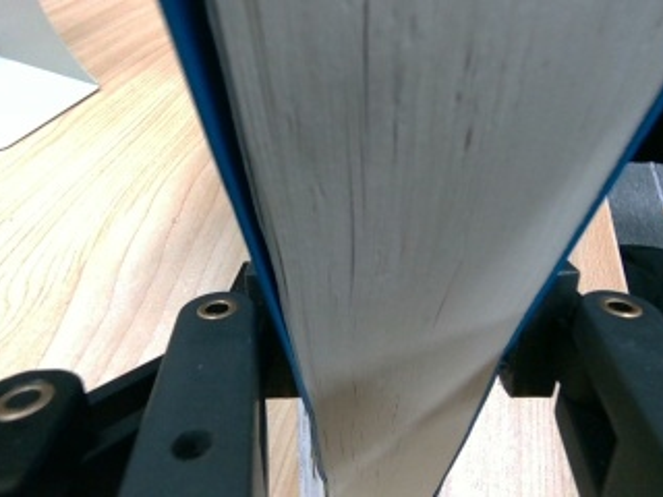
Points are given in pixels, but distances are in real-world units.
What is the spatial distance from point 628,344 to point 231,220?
0.663 feet

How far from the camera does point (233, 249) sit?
0.225 metres

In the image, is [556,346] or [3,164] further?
[3,164]

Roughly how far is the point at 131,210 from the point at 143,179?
0.026m

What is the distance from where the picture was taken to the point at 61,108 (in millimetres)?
294

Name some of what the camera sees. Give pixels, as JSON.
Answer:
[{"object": "pale page block", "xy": [419, 208]}]

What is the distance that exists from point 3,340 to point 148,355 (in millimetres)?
56

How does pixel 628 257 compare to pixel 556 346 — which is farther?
pixel 628 257

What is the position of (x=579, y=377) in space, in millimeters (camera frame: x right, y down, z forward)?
(43, 23, 75)

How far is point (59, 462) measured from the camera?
5.6 centimetres

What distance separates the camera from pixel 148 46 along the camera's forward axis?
1.204 feet

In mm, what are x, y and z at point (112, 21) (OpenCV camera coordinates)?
(-185, -193, 392)

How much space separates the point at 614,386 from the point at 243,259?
0.594 feet

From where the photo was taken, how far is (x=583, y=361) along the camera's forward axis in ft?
0.240

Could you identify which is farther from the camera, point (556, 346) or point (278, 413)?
point (278, 413)

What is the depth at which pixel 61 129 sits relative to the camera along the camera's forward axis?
28.2 cm

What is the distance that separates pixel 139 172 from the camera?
260 millimetres

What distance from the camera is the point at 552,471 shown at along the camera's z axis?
160 mm
